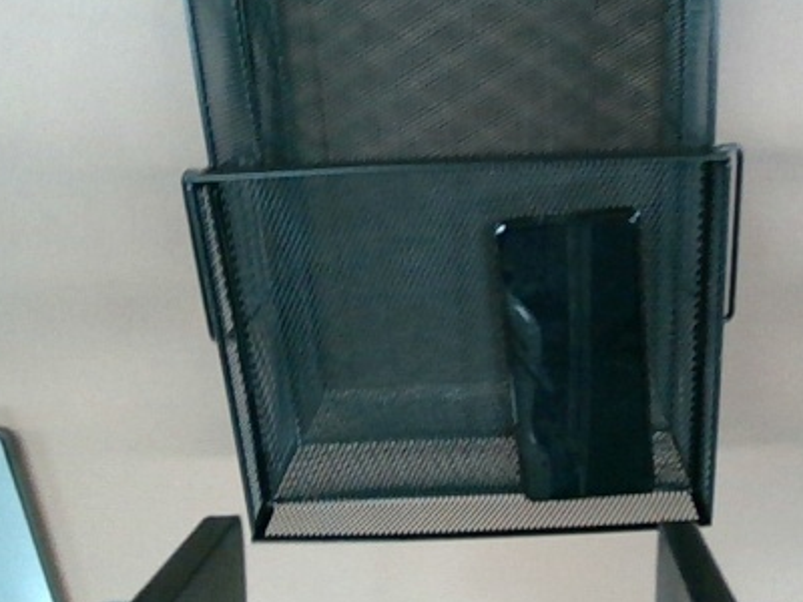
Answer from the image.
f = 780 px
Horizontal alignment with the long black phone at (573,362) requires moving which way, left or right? right
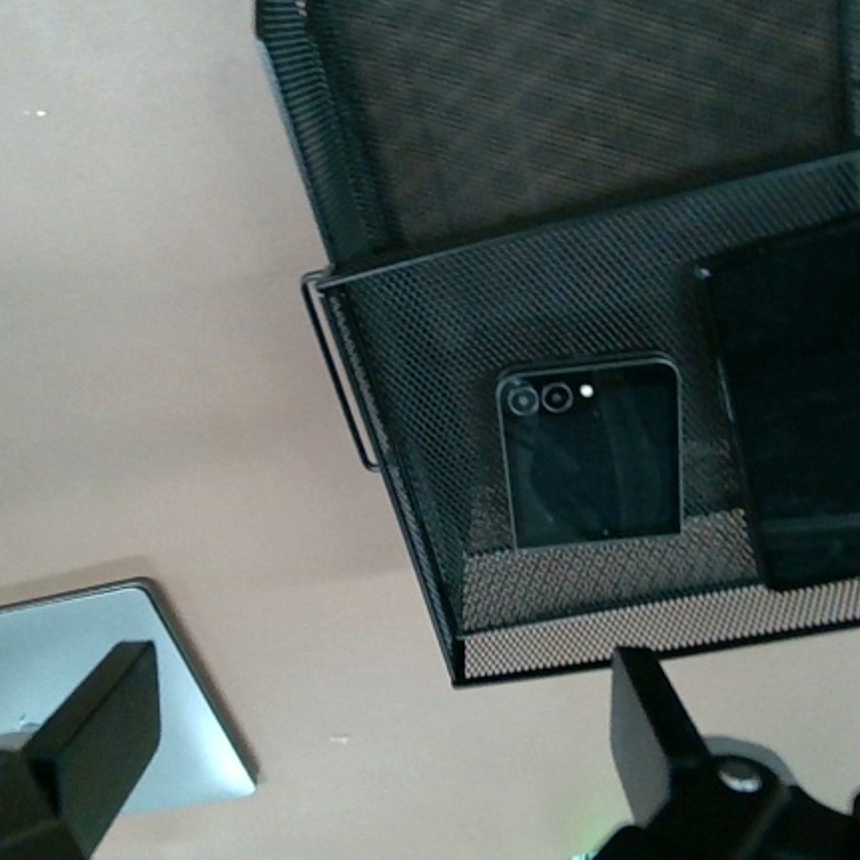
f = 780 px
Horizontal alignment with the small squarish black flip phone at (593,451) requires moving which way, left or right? right
